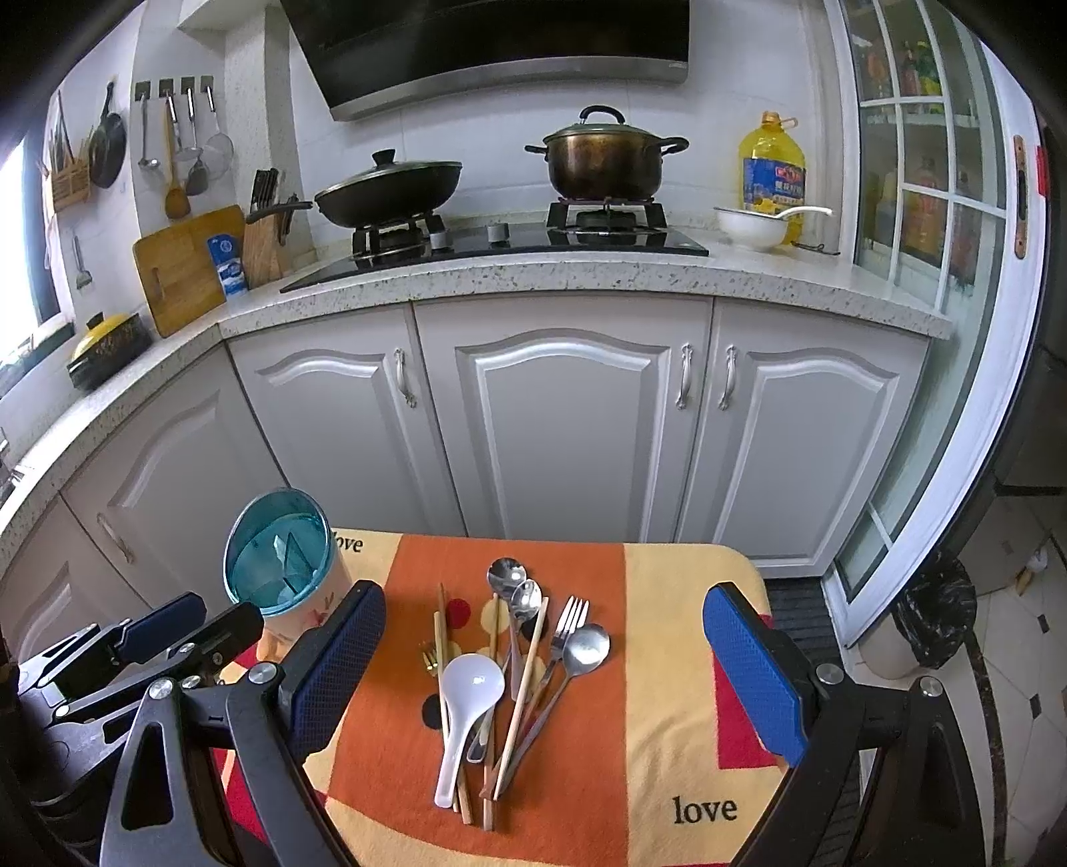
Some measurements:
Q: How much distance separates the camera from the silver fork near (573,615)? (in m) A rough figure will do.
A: 0.38 m
